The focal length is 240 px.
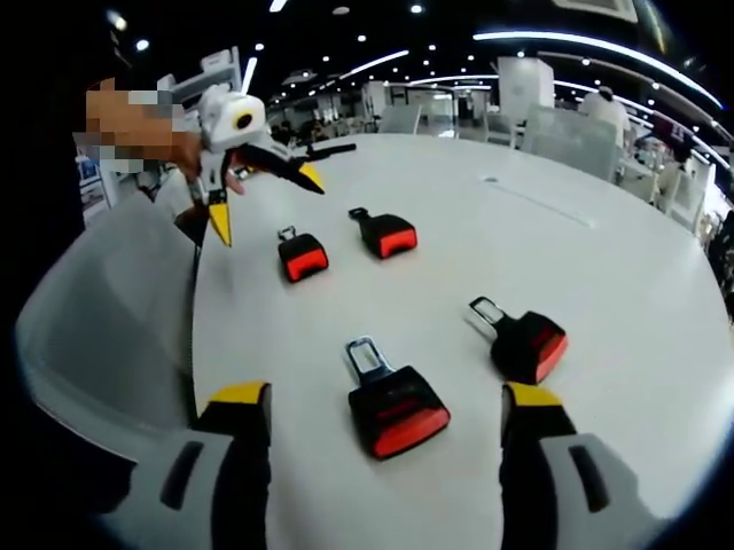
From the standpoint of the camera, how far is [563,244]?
0.859ft

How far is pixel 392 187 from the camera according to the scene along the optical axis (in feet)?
1.552

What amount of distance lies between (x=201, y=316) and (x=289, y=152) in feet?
0.775

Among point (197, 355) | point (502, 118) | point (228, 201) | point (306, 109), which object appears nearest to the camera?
point (197, 355)

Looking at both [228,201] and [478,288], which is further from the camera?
[228,201]

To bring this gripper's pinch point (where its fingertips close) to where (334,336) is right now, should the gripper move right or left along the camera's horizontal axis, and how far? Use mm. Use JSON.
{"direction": "left", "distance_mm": 39}

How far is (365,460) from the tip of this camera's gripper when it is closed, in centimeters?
4.9

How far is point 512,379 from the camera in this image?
0.142m

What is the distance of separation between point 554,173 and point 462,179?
38.6 cm

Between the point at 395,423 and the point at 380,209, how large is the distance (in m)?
0.340

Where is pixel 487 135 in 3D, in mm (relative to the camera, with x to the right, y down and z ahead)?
(1512, -1970, 2576)

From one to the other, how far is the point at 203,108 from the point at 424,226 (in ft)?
1.084

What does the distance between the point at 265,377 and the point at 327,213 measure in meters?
0.303

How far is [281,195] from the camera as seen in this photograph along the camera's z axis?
0.548 m

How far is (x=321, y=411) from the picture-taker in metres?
0.147

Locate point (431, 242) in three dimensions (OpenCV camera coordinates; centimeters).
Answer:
(7.0, -4.9, 29.3)

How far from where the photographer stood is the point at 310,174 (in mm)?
286

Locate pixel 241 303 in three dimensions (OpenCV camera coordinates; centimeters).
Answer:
(-15.3, 2.4, 24.6)

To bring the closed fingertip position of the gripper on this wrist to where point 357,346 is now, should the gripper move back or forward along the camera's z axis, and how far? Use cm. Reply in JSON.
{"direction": "forward", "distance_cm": 6.1}

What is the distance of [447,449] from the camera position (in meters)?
0.117

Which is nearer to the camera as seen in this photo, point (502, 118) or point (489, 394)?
point (489, 394)

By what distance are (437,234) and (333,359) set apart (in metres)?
0.209

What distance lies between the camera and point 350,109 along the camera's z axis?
5.337m

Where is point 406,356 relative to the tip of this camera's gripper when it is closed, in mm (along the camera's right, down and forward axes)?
(19, -5, 50)

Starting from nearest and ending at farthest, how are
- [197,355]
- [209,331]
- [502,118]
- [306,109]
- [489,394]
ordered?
[489,394] → [197,355] → [209,331] → [502,118] → [306,109]

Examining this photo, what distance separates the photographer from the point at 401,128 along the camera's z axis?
142.4 cm

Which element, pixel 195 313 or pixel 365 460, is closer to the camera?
pixel 365 460
